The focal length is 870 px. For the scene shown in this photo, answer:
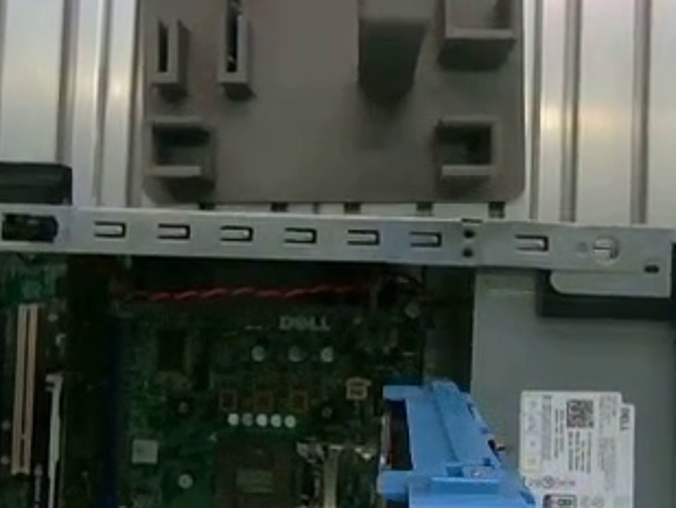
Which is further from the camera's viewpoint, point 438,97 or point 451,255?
point 438,97

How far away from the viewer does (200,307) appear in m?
0.461

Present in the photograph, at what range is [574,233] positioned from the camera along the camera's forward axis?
30.3 centimetres

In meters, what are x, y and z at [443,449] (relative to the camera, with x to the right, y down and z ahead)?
(0.021, 0.039, 0.171)

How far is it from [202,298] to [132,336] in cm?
4.4

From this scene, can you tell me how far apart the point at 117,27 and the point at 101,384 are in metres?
0.197

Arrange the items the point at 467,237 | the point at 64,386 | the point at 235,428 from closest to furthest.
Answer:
the point at 467,237, the point at 64,386, the point at 235,428

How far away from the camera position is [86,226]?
30.7 cm

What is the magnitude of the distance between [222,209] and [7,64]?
0.473 feet

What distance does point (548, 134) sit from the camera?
0.478 meters

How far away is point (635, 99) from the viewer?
48.1 cm

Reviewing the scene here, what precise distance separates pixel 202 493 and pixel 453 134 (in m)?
0.228

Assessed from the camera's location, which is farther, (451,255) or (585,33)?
(585,33)

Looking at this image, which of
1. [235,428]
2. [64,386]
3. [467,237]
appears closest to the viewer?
[467,237]

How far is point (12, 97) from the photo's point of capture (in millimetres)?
489

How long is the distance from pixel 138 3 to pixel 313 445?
260 mm

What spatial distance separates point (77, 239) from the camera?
30.7 centimetres

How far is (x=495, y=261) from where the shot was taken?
0.305m

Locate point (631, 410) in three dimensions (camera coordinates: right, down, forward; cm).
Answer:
(10.8, 5.8, 31.4)

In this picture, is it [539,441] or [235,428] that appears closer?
[539,441]

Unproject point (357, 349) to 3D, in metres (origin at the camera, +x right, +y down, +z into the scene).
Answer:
(0.011, 0.050, 0.457)

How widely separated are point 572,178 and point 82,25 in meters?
0.285

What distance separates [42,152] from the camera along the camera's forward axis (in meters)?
0.488
